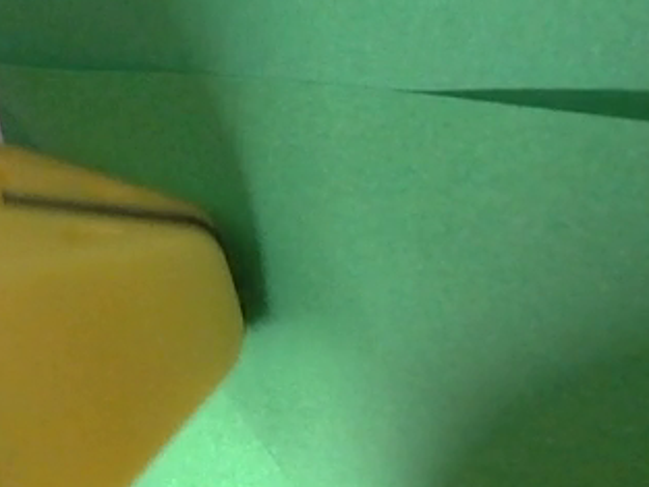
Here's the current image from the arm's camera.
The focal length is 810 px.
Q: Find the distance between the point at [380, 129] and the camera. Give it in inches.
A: roughly 2.9 inches
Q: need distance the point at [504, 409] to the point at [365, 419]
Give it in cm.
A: roughly 1.7 centimetres
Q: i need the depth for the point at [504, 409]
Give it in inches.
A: roughly 2.8 inches
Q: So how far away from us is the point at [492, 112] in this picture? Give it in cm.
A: roughly 6.5 centimetres
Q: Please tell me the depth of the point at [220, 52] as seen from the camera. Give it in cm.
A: roughly 8.3 centimetres
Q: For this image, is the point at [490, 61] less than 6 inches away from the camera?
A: yes
